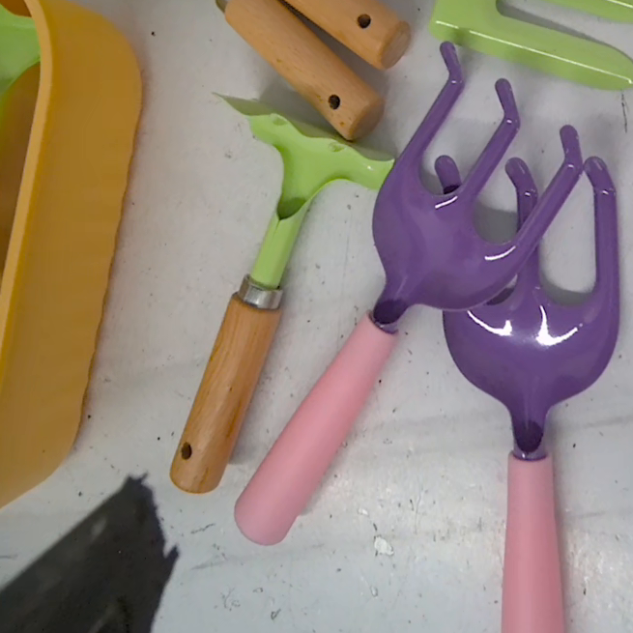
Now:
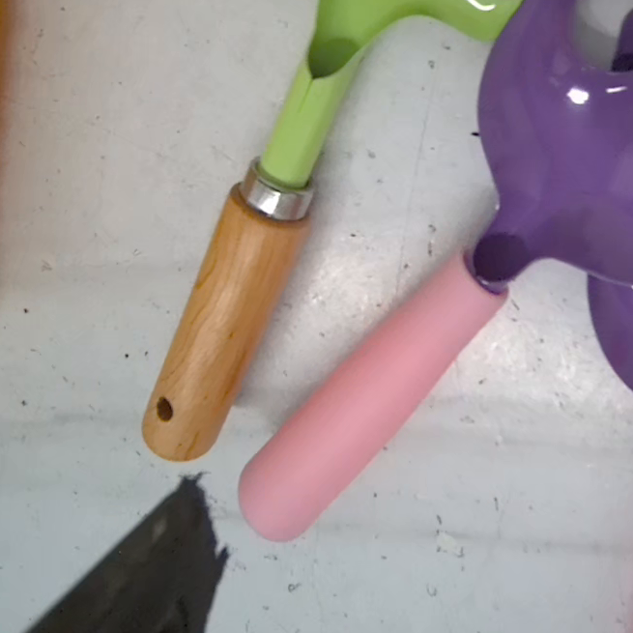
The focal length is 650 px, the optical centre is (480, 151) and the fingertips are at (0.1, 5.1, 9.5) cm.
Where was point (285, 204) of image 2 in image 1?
[265, 298]
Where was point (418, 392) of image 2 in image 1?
[351, 413]
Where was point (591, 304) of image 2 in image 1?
[447, 336]
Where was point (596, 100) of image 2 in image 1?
[433, 211]
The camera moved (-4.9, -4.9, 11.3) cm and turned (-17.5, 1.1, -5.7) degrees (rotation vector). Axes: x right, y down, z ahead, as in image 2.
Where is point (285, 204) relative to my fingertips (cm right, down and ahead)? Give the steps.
Match in image 1: (265, 298)
Lens distortion: small, but non-square pixels can throw off triangulation
Depth by eye ~ 16.8 cm
Right of the camera = (x - centre x) * depth / focal length = (285 - 480) * 16.8 / 650 = -5.0 cm
Down from the camera = (y - centre y) * depth / focal length = (204 - 151) * 16.8 / 650 = 1.4 cm
From the fingertips = (right, down, depth) - fingertips = (-5.0, 1.4, 16.8) - (0.1, 5.1, 9.5) = (-5.1, -3.7, 7.3) cm
Would closing now pinch that exact spot? no
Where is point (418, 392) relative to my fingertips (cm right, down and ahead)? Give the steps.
Match in image 1: (351, 413)
Lens distortion: small
Without the rotation = (351, 413) rotated by (17.5, -1.1, 5.7) degrees = (333, 189)
Shift in y = 189 - 392 = -203 px
Pixels from centre = 189 - 151 = 38 px
Depth = (focal length * move down - pixels from centre * move ahead) / shift = (650 * (-4.9) - 38 * 11.3) / (-203) = (-3185 - 429.4) / (-203) = -3614.4 / (-203) = 17.8 cm
Right of the camera ~ -1.7 cm
Down from the camera ~ 6.2 cm
From the fingertips = (right, down, depth) - fingertips = (-1.7, 6.2, 17.8) - (0.1, 5.1, 9.5) = (-1.8, 1.1, 8.3) cm
Would closing now pinch that exact spot? no
